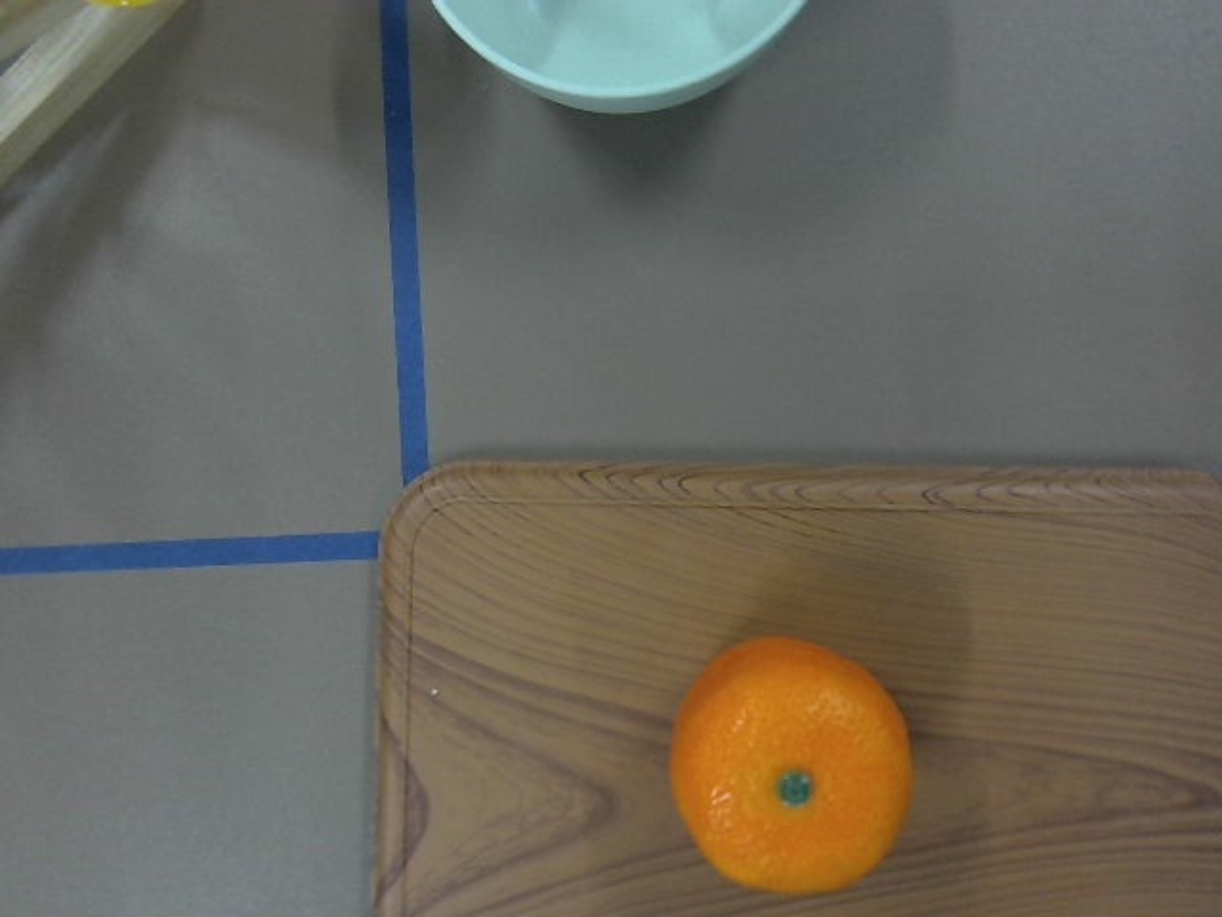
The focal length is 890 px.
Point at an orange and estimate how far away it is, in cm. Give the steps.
Pixel: (791, 755)
Endpoints: (671, 764), (911, 764)
Span in the image = 911 − 671 = 240 px
Actual span ≈ 6.8 cm
Distance = focal length × actual span / span in the image = 890 × 6.8 / 240 = 25.2 cm
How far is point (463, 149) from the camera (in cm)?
32.0
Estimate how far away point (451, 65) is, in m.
0.32
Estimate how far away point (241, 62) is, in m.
0.33
